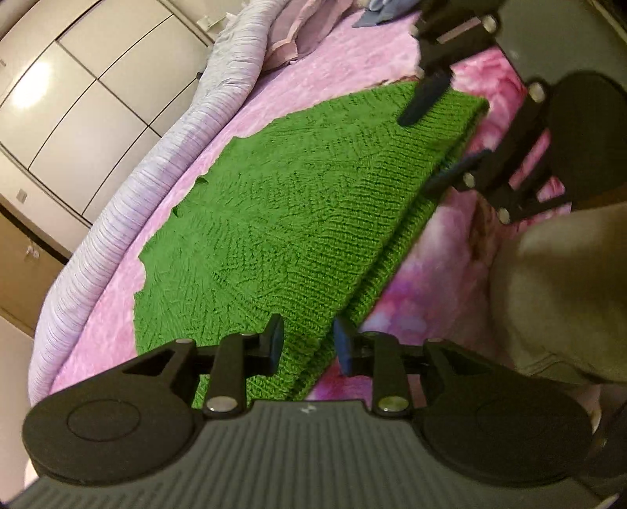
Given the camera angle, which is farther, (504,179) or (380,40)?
(380,40)

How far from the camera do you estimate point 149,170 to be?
74.3 centimetres

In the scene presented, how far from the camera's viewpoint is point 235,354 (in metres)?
0.086

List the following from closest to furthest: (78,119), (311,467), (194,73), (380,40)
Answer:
(311,467), (380,40), (78,119), (194,73)

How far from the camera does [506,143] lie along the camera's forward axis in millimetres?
142

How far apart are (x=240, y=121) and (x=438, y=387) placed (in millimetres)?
816

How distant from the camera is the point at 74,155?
1344mm

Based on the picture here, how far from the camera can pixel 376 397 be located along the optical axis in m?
0.064

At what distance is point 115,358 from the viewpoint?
0.373 meters

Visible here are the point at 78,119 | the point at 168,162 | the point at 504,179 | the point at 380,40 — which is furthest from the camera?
the point at 78,119

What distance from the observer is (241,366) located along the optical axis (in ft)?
0.262

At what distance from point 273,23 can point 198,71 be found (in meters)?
1.289

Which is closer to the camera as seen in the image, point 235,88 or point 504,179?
point 504,179

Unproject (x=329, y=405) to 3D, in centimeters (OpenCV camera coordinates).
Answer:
(0.5, 3.5, 6.2)

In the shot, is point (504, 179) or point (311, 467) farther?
point (504, 179)

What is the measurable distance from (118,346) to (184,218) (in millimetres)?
251

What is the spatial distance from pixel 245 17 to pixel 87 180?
1.405 m

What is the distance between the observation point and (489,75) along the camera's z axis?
21.5 centimetres

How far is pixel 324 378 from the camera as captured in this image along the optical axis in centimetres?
15.6

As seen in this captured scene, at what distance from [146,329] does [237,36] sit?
977mm

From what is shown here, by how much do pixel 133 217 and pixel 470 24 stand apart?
0.848m

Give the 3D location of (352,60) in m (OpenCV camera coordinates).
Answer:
(0.083, -0.380, 0.486)

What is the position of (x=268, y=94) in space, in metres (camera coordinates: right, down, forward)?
(-0.120, -0.456, 0.749)
